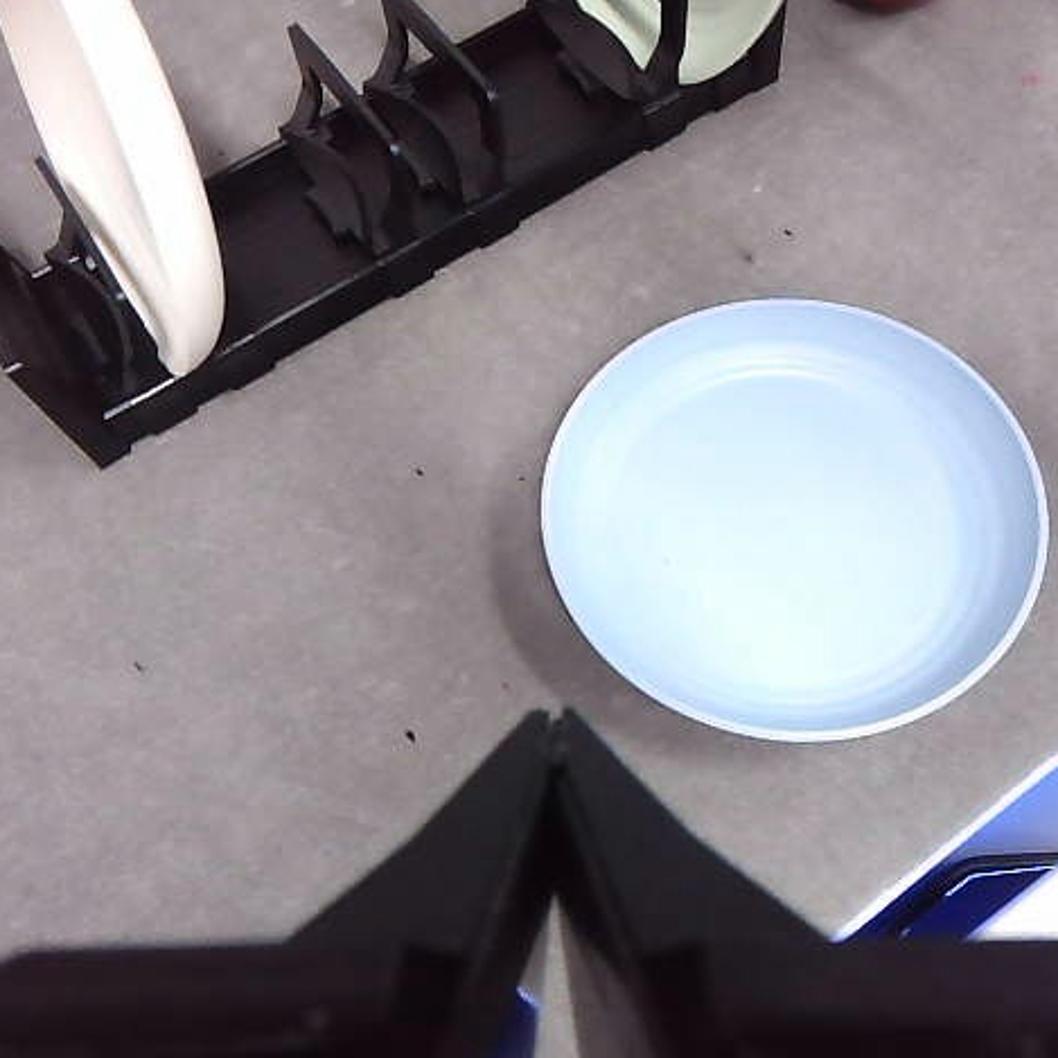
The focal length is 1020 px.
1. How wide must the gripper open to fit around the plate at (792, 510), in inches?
7.8 inches
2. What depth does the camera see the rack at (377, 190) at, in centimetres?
51.5 centimetres
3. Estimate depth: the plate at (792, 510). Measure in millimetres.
432 millimetres
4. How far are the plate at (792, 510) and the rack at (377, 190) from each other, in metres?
0.263 metres
